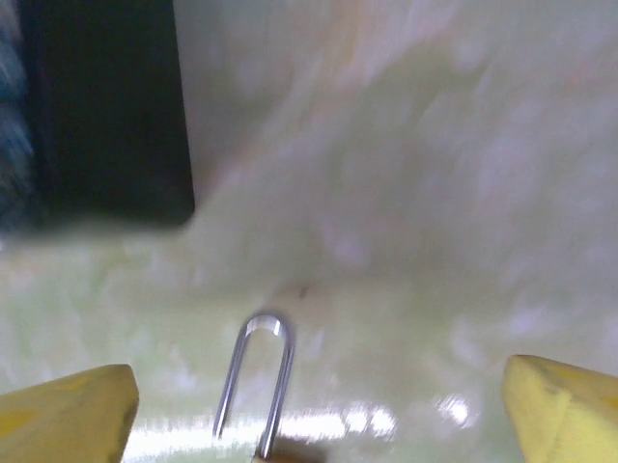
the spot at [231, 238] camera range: 160mm
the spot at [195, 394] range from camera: 160mm
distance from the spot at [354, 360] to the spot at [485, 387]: 54mm
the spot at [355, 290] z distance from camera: 156mm
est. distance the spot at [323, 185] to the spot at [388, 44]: 65mm
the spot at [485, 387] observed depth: 152mm
